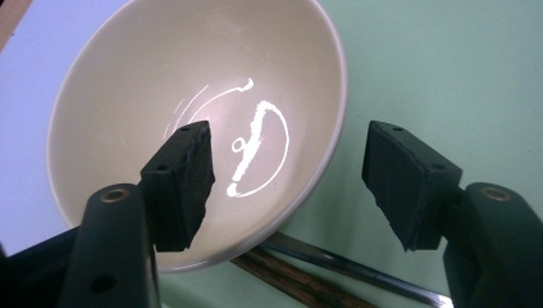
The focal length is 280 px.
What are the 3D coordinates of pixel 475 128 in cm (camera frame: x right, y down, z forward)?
(9.8, -1.2, 13.2)

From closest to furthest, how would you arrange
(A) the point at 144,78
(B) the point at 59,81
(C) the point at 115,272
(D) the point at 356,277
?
1. (C) the point at 115,272
2. (D) the point at 356,277
3. (A) the point at 144,78
4. (B) the point at 59,81

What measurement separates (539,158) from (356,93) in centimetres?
8.6

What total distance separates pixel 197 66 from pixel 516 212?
154 millimetres

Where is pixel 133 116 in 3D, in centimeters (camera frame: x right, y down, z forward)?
(-7.5, -2.1, 15.1)

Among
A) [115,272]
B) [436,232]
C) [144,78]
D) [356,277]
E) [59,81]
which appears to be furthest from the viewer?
[59,81]

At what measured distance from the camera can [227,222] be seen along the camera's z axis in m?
0.149

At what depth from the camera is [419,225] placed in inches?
3.04

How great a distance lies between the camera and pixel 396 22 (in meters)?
0.159

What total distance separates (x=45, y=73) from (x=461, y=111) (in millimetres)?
307

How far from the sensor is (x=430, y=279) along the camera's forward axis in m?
0.120

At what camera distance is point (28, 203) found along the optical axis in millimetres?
197

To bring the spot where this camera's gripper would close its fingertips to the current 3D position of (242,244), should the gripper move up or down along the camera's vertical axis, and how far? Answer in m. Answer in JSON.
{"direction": "down", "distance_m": 0.034}

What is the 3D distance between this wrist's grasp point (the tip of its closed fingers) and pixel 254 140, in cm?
5.4

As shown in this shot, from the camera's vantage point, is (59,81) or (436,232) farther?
(59,81)

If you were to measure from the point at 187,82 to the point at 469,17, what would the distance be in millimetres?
160

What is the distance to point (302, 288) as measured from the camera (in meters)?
0.132

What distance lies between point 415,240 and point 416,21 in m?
0.133

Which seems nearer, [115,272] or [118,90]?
[115,272]

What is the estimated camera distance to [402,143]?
0.280 ft

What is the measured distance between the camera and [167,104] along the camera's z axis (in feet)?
0.536

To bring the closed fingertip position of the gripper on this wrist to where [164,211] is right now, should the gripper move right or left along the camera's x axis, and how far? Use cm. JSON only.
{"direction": "left", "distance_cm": 3.4}

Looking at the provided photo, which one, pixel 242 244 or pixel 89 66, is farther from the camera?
pixel 89 66

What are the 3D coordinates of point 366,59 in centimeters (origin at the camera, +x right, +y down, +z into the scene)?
(5.4, -5.4, 15.8)

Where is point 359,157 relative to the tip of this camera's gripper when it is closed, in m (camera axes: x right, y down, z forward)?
(0.041, 0.006, 0.036)

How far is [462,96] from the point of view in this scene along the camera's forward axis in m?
0.138

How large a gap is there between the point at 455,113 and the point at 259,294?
0.433 ft
